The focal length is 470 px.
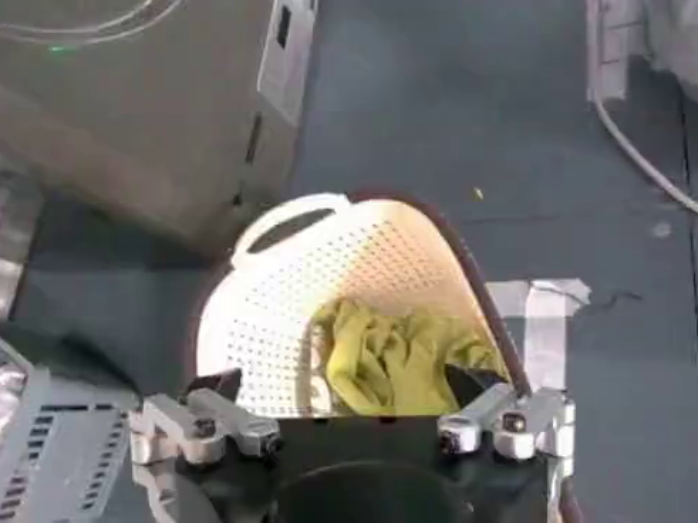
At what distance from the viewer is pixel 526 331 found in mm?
494

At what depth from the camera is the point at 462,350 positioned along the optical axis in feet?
1.583

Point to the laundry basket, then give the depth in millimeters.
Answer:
(299, 284), 493 millimeters

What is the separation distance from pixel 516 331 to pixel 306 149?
0.393 meters

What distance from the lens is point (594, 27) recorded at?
0.558 m

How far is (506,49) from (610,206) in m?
0.245

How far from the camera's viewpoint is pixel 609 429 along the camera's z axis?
1.436 ft

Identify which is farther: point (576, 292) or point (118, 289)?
point (118, 289)

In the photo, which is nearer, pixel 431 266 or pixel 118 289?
pixel 431 266

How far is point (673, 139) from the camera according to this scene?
486 millimetres

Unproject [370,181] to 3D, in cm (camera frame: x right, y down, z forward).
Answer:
(2.8, -10.8, 63.5)

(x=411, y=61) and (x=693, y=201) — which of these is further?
(x=411, y=61)

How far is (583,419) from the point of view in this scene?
0.449 m

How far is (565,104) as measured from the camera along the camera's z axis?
54.6cm

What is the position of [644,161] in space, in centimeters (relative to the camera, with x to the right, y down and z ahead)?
(30.1, -10.2, 49.2)

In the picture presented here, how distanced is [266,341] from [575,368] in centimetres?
31.3

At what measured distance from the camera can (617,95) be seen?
525 millimetres

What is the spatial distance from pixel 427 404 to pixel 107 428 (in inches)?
18.02
